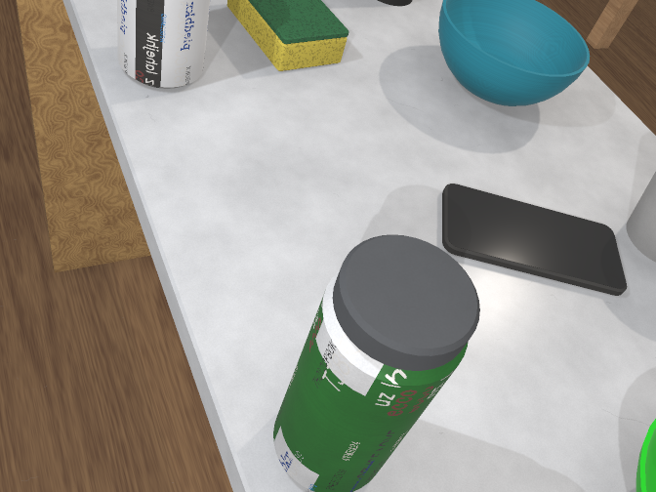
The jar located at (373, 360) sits two hundred forty-two millimetres from the camera.
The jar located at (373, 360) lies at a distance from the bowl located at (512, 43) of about five hundred twenty millimetres.
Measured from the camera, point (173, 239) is four hundred twenty-two millimetres away.
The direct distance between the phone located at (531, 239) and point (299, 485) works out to two hundred sixty-six millimetres.
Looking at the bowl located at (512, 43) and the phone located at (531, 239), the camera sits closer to the phone.
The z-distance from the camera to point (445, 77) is six hundred twenty-six millimetres.
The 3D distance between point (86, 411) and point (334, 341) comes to one thousand one hundred seventy-five millimetres.
